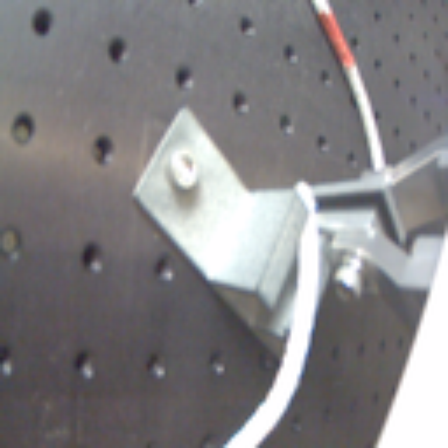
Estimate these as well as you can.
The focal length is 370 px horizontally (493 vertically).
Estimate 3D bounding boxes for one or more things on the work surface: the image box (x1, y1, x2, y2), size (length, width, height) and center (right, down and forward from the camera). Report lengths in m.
1. silver metal bracket: [133, 108, 308, 354]; [0.074, 0.029, 0.027]; [0.010, 0.006, 0.121] m

